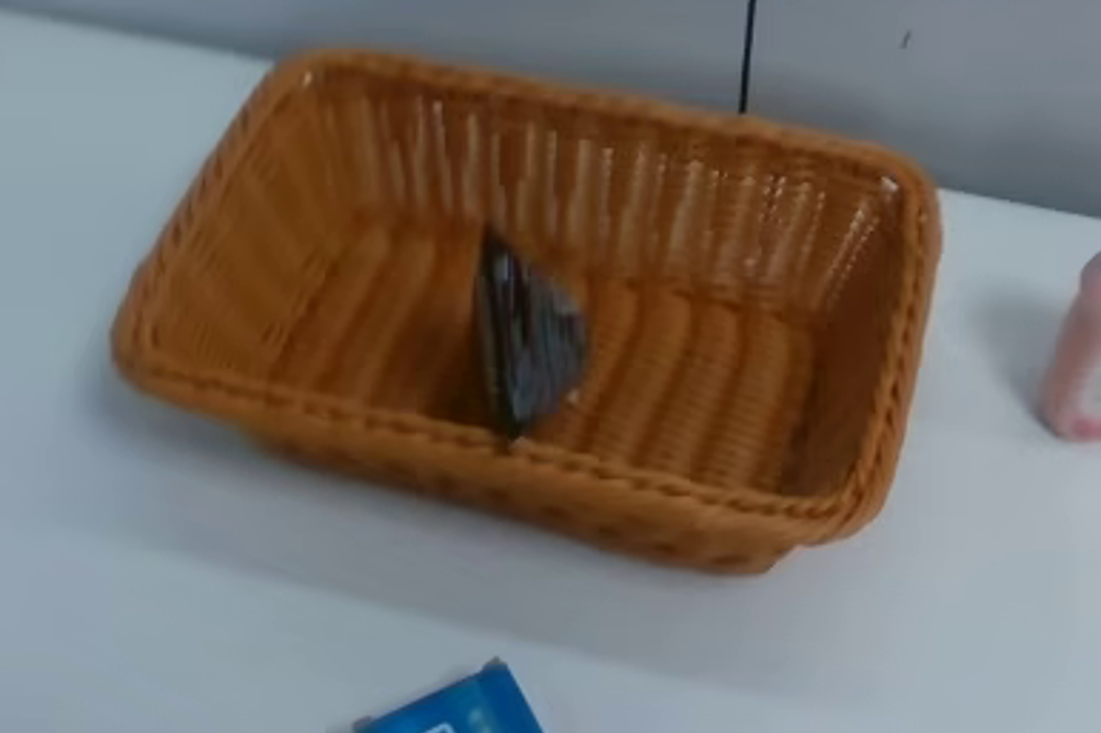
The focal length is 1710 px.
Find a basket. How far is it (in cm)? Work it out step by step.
Position in the image: (303, 414)
Edges: (164, 227), (913, 384)
Span in pixels = sqrt((913 - 164)**2 + (384 - 227)**2) = 765 px
True span ~ 29.5 cm
Depth = focal length * true span / span in pixels = 1710 * 29.5 / 765 = 65.9 cm
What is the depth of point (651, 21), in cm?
80.6
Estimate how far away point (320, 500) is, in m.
0.687
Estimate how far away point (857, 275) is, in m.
0.705
